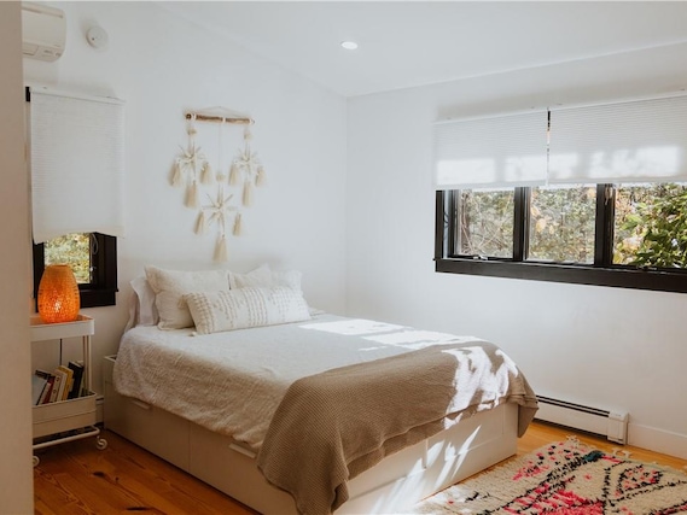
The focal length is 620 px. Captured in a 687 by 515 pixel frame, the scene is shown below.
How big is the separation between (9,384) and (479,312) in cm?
382

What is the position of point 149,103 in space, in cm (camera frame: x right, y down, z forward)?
(-124, -99, 394)

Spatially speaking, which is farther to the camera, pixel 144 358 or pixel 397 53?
pixel 397 53

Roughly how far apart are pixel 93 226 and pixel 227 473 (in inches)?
66.7

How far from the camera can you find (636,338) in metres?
3.61

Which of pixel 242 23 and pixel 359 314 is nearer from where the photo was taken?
pixel 242 23

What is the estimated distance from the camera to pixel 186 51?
4.11 m

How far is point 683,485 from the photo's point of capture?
120 inches

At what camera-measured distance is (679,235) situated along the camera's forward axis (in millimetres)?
3489

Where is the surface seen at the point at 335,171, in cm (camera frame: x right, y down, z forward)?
(-7, -71, 514)

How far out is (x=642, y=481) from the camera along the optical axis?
3079 mm

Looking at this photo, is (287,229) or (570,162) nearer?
(570,162)

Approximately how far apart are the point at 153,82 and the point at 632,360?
341 centimetres

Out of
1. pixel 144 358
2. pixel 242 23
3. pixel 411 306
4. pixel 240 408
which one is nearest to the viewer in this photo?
pixel 240 408

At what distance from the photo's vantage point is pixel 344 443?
2.37 metres

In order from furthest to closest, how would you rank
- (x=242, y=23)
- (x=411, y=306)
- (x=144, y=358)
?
1. (x=411, y=306)
2. (x=242, y=23)
3. (x=144, y=358)

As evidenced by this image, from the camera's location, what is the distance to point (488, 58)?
397 centimetres

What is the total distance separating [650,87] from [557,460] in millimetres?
2163

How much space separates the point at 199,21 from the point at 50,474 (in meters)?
2.89

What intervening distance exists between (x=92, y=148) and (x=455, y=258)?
2.55 metres

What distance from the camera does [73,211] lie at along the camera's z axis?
355 cm

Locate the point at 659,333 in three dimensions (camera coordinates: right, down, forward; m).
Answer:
(1.81, 0.44, 3.53)

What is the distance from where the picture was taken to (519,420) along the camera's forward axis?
11.3 feet
